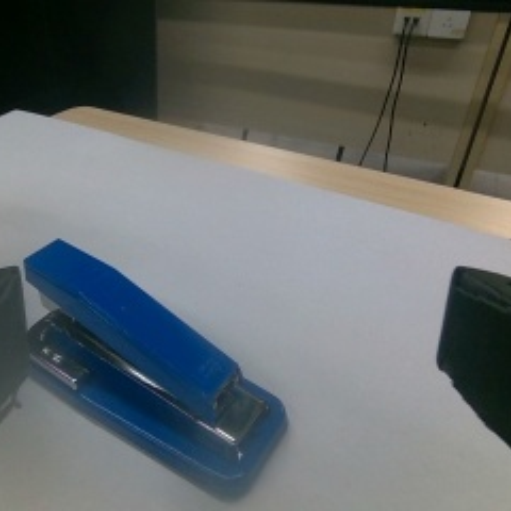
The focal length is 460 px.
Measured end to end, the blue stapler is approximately 12.5 centimeters.
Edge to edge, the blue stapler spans 5.9 centimeters.
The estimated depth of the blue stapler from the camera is 20.5 centimeters.
